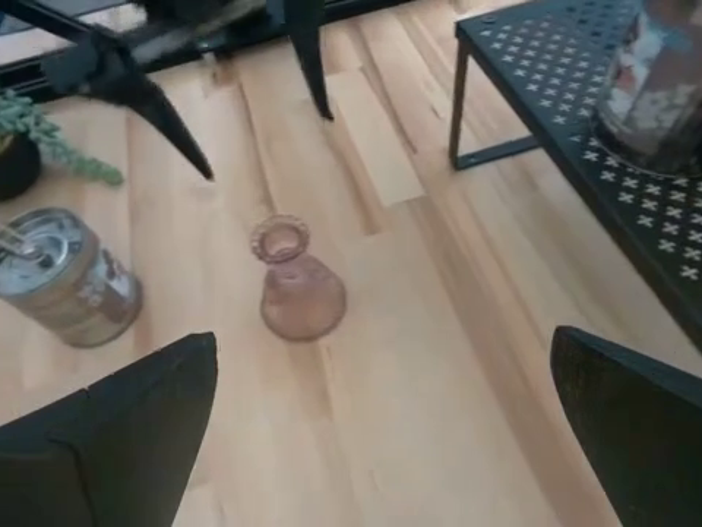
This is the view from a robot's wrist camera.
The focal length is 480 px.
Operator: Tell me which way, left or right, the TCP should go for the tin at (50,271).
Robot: left
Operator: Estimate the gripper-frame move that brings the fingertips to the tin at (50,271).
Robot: 211 mm to the left; 61 mm down; 203 mm forward
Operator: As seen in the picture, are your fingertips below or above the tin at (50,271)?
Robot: below
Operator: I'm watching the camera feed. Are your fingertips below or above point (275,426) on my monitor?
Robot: above
